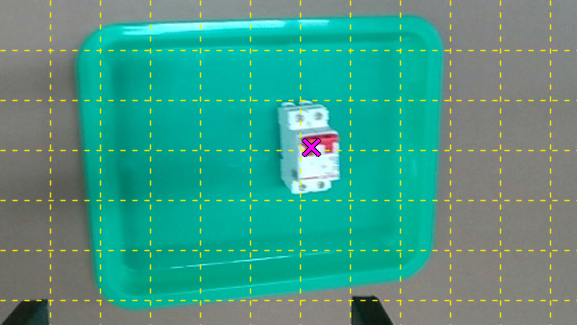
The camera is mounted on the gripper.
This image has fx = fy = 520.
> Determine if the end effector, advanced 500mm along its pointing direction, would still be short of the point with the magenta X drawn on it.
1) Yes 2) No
2
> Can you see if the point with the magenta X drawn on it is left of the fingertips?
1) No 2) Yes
1
